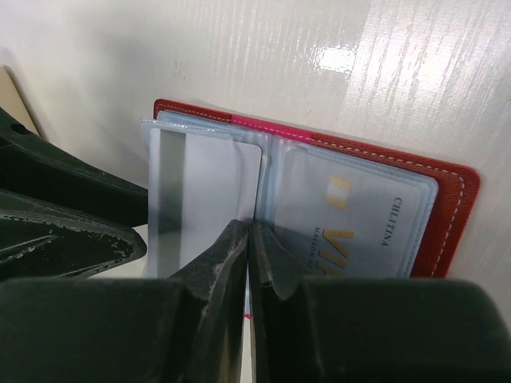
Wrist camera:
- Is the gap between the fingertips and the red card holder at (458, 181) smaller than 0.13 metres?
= yes
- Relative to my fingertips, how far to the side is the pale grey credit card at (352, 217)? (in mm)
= right 37
